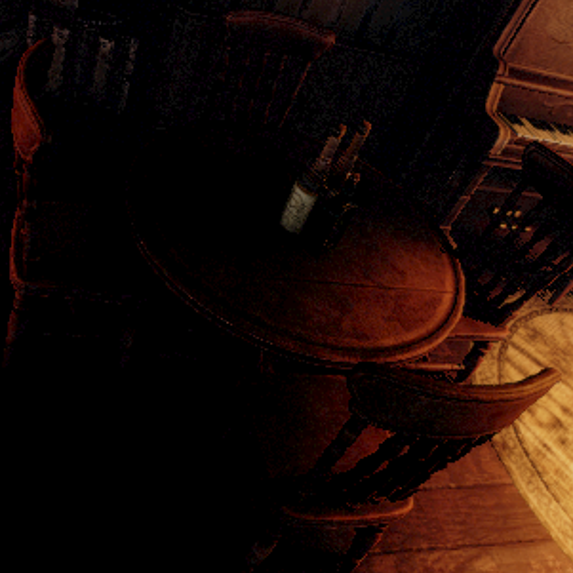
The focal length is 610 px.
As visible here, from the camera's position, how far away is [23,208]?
187 cm

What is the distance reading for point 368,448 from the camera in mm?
2152

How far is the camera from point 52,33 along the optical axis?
137 inches

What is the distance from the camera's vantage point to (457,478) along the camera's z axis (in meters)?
2.92

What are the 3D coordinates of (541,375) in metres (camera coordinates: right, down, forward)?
(0.61, 0.21, 1.61)

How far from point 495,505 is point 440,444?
53.9 inches

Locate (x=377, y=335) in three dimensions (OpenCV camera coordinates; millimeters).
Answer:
(290, 158, 2130)

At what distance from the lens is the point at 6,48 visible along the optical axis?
12.6 feet

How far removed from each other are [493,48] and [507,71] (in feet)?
0.53

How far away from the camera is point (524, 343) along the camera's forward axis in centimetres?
380

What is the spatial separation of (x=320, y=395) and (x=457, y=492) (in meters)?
1.02

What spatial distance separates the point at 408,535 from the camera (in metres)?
2.61

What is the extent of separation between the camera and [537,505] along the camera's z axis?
2.96m

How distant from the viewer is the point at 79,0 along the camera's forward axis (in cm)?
335

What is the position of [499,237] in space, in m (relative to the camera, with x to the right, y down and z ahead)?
(1.51, -0.38, 4.66)
